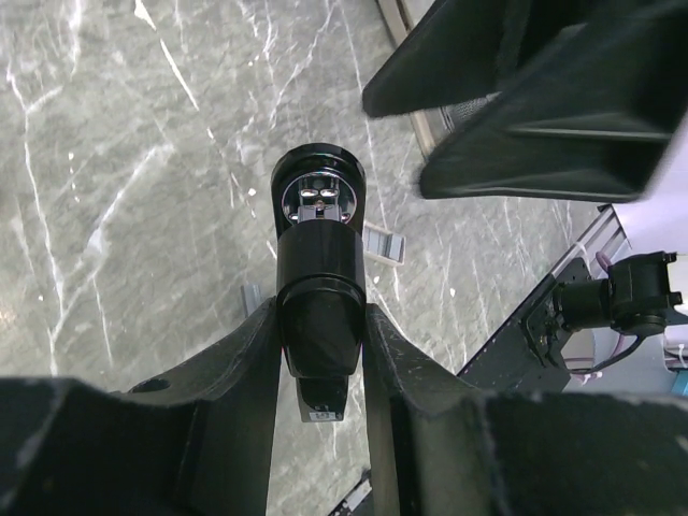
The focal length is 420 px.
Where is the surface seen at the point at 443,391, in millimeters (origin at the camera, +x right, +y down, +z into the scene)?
(18, 23, 74)

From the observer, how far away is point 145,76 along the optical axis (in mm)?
316

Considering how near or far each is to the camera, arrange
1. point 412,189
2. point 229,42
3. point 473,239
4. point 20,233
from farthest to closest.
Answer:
1. point 473,239
2. point 412,189
3. point 229,42
4. point 20,233

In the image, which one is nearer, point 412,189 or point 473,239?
point 412,189

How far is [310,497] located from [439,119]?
424 mm

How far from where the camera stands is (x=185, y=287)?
11.90 inches

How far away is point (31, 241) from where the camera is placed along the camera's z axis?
0.837 feet

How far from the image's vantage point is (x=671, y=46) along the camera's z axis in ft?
0.40

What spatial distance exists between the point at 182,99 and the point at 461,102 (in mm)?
230

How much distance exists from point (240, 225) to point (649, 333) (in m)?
0.46

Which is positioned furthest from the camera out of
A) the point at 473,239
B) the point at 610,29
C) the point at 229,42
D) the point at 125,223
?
the point at 473,239

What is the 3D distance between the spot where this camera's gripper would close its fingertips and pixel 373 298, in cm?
25.2

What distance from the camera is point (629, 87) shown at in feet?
0.42

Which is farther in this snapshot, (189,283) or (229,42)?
(229,42)

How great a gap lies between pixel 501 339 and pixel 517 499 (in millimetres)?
499

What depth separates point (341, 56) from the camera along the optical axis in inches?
17.28

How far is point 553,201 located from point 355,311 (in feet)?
1.99

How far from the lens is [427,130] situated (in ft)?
1.61

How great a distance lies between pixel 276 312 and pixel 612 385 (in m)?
0.66

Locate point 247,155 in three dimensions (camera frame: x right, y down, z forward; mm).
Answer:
(-79, -88, 353)

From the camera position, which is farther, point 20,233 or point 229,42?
point 229,42

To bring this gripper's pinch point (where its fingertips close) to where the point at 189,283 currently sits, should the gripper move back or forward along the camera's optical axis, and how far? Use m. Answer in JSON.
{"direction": "forward", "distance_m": 0.155}

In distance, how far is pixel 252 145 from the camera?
1.172ft

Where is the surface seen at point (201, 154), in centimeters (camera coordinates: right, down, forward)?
(-11.1, -8.4, 33.0)

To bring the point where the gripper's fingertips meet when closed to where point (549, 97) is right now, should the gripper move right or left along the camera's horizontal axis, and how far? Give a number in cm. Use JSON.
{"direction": "right", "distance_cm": 6.9}

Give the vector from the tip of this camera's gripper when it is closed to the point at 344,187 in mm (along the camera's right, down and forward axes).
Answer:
(7, -45, 10)

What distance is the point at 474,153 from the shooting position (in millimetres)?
134
